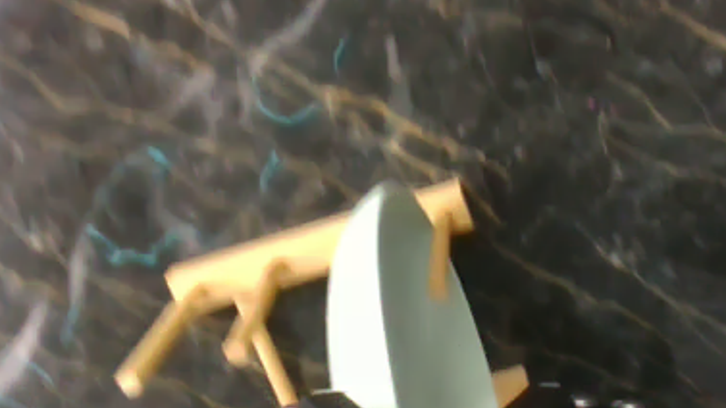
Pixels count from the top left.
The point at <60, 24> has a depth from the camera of 42.3 cm.
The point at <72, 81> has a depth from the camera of 43.2 cm.
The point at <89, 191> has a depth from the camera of 45.0 cm.
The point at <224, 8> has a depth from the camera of 41.1 cm.
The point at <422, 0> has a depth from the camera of 40.0 cm.
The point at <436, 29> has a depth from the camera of 40.4 cm.
